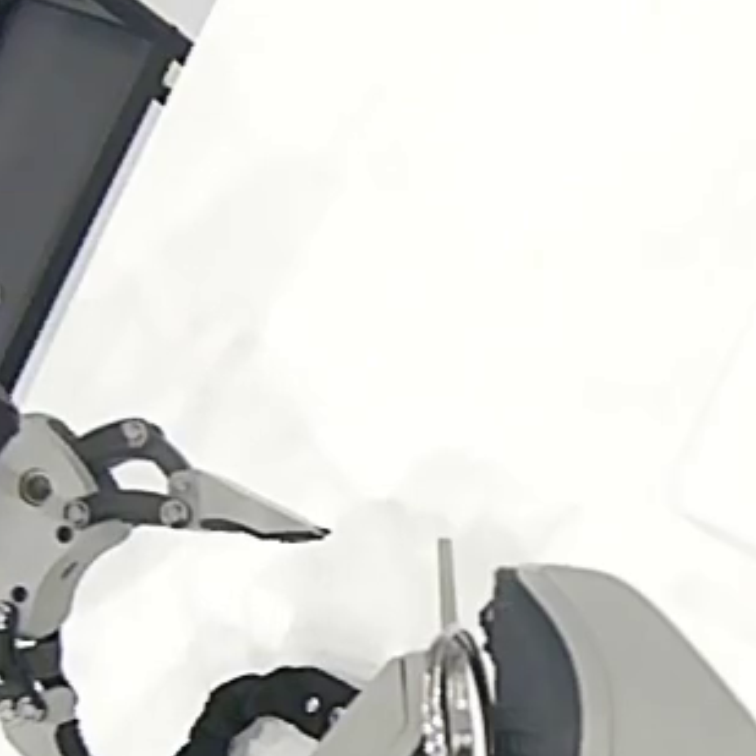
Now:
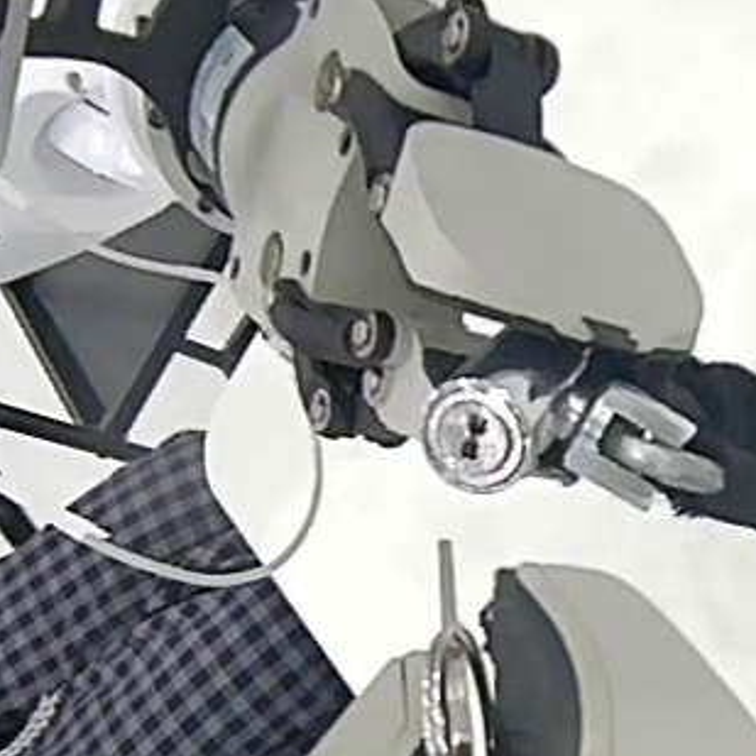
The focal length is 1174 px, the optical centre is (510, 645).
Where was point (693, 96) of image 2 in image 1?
[268, 362]
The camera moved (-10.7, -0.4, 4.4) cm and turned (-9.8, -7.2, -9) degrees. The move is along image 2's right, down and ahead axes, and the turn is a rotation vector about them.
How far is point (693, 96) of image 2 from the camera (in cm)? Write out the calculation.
Match in image 1: (268, 362)
Lens distortion: too large to triangulate
Depth: about 55.7 cm
